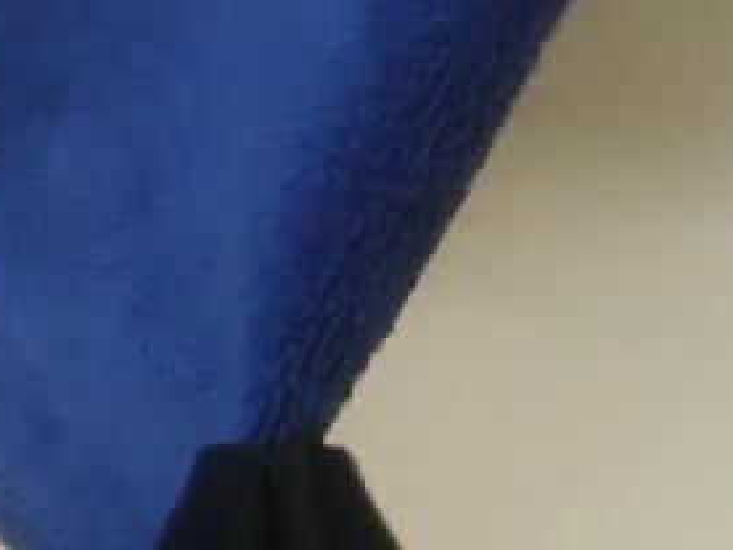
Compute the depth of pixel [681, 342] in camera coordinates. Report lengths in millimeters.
Roughly 219 millimeters.
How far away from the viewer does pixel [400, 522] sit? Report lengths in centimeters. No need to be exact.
Roughly 22 centimeters.
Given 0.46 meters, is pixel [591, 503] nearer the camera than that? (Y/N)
Y.
